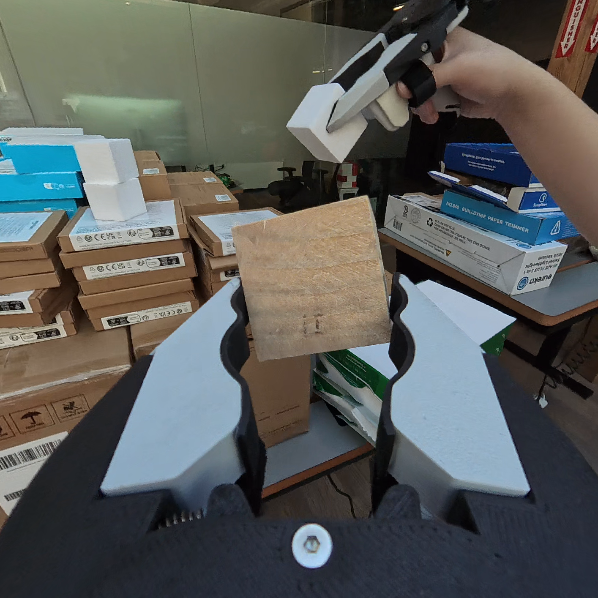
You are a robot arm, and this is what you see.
please estimate depth for the spot at <572, 264>
No need to be exact. Answer: Around 111 centimeters.
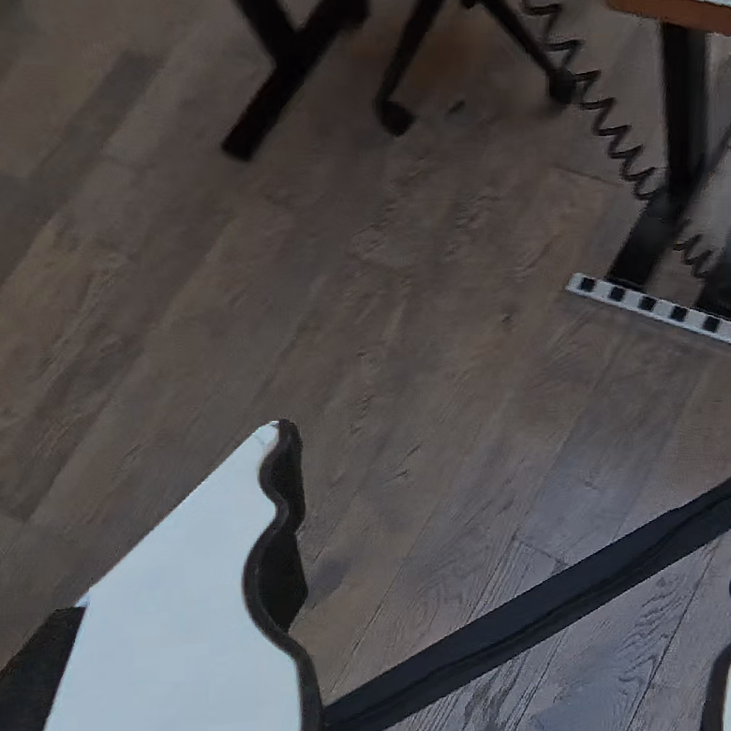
please estimate depth for the spot at <350, 471>
No need to be exact. Answer: Around 152 centimeters.
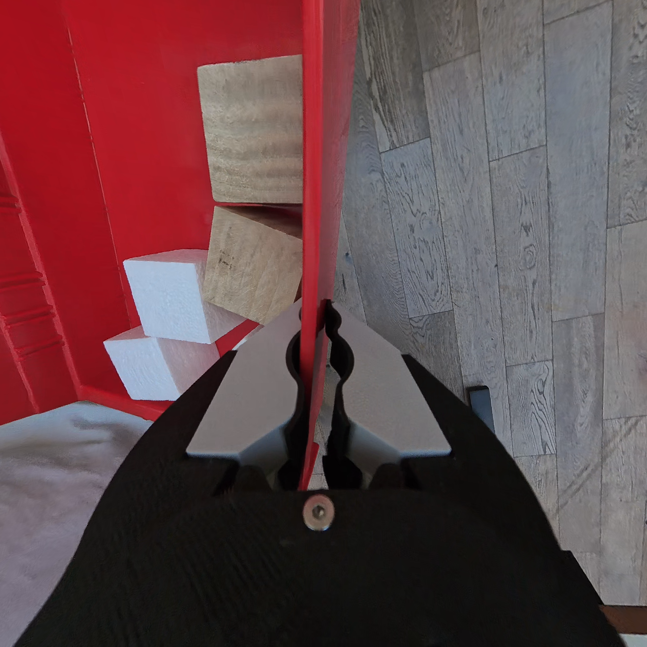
please estimate depth for the spot at <96, 376>
No need to be exact. Answer: Around 22 centimeters.
